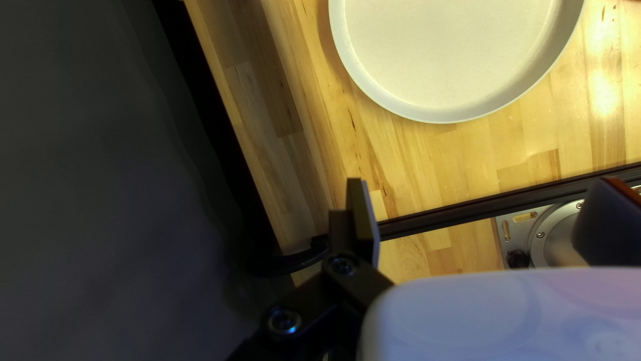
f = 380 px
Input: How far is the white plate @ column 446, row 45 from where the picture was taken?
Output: 0.421 meters.
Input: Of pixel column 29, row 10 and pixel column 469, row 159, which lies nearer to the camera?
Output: Pixel column 29, row 10.
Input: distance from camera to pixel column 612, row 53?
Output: 0.411 meters.
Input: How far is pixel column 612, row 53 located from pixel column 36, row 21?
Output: 0.582 meters.
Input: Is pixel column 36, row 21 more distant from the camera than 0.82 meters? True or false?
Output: False.
